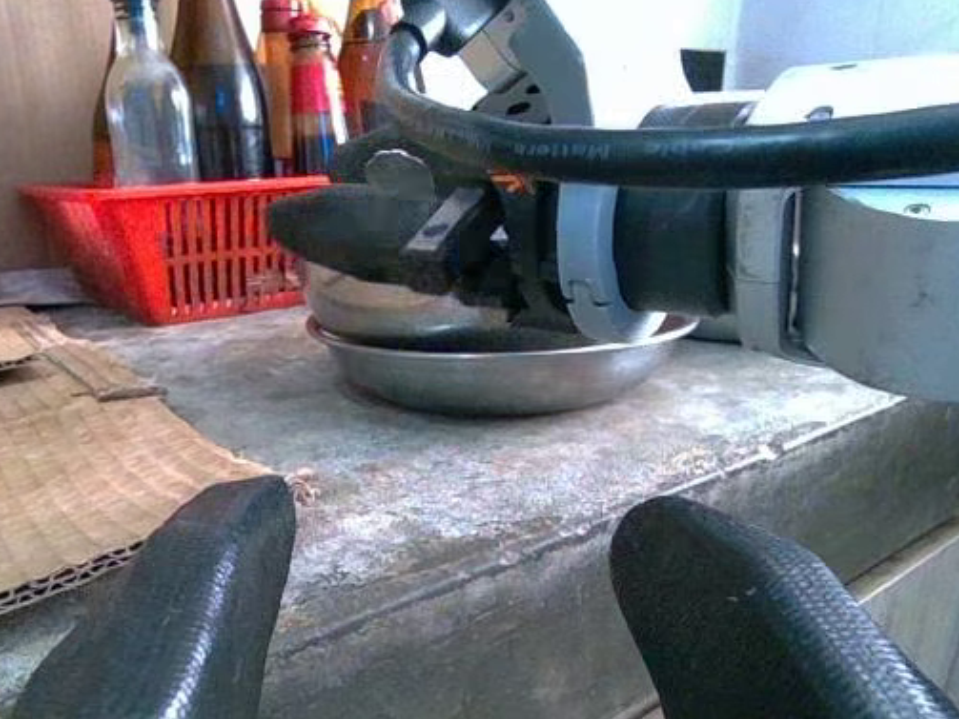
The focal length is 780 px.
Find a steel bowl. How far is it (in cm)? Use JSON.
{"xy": [460, 376], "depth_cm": 27.6}
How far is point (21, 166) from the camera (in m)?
0.611
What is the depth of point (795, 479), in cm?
27.3
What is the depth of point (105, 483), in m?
0.229
